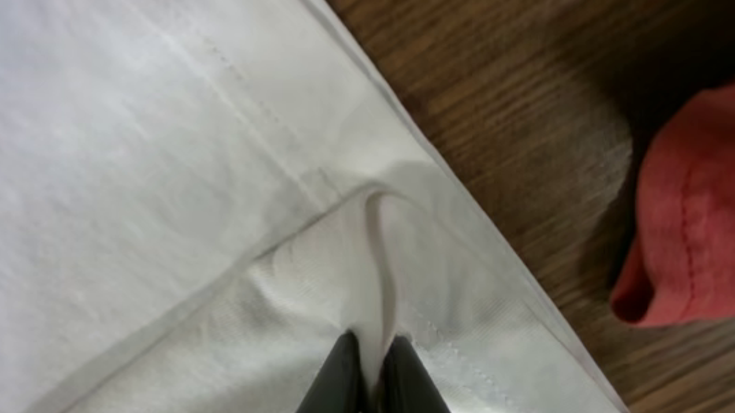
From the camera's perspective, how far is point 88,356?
0.366 feet

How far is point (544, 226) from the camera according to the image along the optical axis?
0.310ft

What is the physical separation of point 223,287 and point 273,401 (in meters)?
0.032

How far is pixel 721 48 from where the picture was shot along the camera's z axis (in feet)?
0.266

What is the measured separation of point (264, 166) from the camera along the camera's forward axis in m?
0.093

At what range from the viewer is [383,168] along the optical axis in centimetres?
9.2

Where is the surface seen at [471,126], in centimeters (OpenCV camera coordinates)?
(2.1, -1.6, 8.9)

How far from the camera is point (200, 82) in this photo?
89mm

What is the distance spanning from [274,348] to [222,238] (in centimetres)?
2.8

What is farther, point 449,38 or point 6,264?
point 6,264

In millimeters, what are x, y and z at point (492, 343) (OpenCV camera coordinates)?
(29, 32, 102)

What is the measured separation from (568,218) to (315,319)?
60 mm

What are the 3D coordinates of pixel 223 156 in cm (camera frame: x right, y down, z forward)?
(-3.0, -1.0, 9.3)

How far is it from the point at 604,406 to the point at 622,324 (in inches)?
0.89

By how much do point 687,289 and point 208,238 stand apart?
99 millimetres

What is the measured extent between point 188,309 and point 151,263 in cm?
1.4

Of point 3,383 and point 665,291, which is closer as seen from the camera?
point 665,291

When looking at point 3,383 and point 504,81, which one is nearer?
point 504,81

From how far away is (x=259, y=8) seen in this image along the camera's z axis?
83 millimetres

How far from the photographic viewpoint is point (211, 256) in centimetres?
10.0

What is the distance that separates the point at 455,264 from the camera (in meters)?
0.096
